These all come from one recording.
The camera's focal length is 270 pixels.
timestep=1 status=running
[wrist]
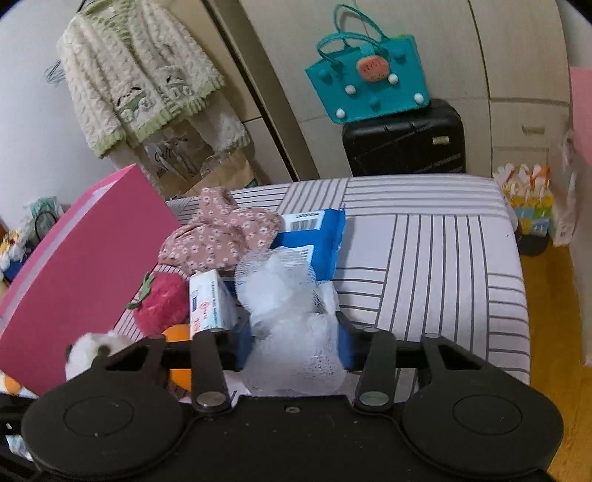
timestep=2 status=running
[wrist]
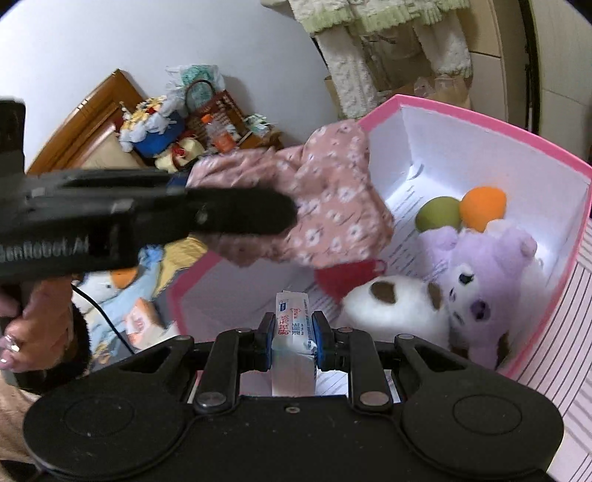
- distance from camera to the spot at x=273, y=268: 0.259m
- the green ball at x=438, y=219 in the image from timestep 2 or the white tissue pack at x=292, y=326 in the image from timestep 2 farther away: the green ball
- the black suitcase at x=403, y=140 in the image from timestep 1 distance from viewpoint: 0.642m
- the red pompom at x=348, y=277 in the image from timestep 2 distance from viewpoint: 0.227m
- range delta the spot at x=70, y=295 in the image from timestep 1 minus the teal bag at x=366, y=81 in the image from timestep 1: -0.386m
